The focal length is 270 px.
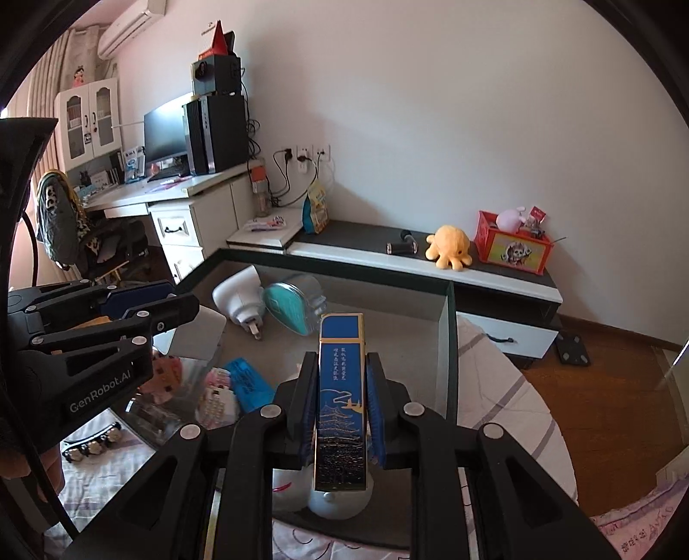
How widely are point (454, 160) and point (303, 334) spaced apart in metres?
1.109

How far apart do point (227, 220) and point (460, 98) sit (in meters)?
1.172

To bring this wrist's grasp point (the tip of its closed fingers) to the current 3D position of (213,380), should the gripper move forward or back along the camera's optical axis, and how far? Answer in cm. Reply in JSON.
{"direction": "forward", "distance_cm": 5.1}

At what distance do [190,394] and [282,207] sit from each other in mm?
1280

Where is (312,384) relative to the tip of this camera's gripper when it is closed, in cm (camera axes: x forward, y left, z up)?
(-3.4, 1.1, 0.3)

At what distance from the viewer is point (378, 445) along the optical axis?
0.235 feet

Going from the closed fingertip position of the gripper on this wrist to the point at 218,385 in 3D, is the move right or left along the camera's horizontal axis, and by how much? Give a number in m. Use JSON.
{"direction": "left", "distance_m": 0.092}

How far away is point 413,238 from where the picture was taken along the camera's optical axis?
3.481 ft

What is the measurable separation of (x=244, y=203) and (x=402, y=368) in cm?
118.9

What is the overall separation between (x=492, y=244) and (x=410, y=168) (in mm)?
493

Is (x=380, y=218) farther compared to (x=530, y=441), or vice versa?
(x=380, y=218)

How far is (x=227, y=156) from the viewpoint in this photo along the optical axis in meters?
1.016

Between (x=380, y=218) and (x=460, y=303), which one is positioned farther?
(x=380, y=218)

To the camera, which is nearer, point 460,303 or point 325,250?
point 460,303

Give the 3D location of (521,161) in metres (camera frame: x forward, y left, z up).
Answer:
(0.873, -0.820, 0.600)

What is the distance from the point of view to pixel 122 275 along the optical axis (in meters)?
1.454

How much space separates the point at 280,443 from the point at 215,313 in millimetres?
145

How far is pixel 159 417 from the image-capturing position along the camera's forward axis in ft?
0.482

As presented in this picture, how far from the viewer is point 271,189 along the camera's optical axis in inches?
50.99

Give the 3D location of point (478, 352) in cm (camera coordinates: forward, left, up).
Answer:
(24.5, -14.5, -5.9)

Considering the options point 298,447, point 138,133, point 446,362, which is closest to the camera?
point 298,447

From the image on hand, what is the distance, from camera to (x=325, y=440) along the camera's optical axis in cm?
8.5

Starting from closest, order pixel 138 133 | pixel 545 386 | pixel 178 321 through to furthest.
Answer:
1. pixel 178 321
2. pixel 545 386
3. pixel 138 133

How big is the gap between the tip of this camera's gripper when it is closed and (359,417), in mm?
40

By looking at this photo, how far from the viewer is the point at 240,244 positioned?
1103 mm

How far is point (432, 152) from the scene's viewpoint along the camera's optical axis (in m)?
0.999

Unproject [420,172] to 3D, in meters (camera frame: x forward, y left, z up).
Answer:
(1.069, -0.368, 0.553)
